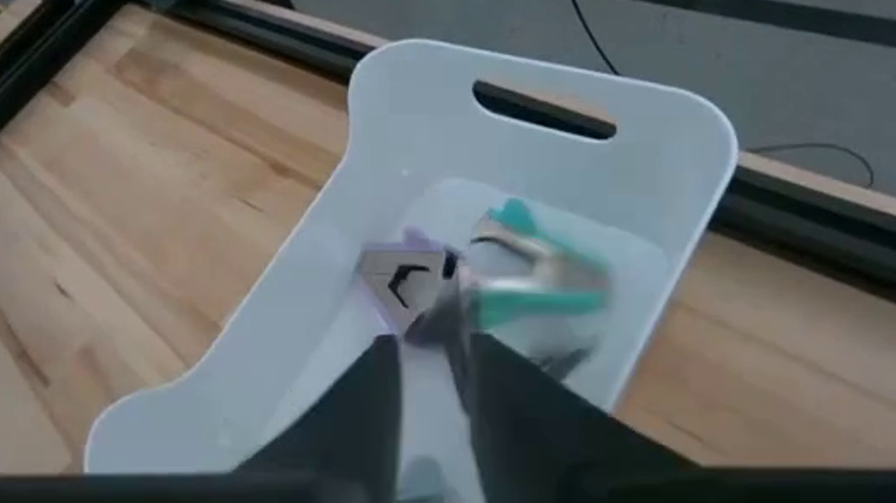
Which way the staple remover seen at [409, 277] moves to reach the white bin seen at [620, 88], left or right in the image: right.
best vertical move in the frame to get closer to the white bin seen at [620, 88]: up
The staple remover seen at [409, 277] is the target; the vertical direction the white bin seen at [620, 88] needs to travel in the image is down.
